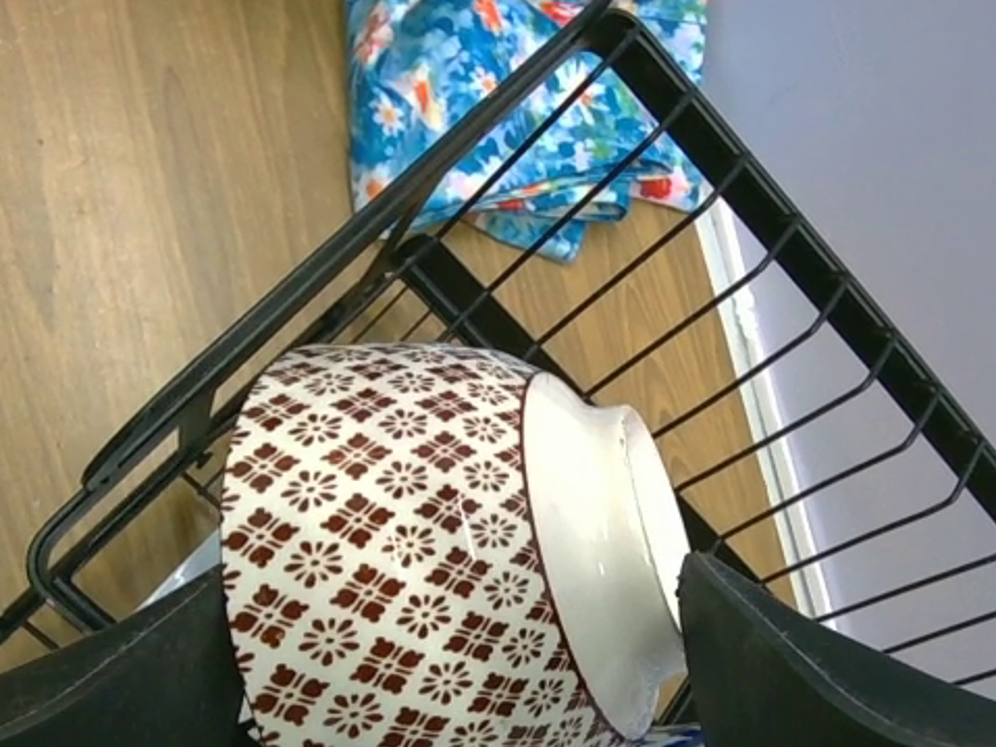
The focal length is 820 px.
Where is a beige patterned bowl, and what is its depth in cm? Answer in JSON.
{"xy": [454, 542], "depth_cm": 13.2}
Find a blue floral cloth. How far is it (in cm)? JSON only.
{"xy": [439, 32], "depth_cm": 43.7}
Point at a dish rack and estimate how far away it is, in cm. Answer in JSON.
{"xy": [416, 286], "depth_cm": 39.8}
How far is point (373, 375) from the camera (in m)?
0.151
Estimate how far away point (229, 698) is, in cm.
13.5
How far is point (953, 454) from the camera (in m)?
0.259
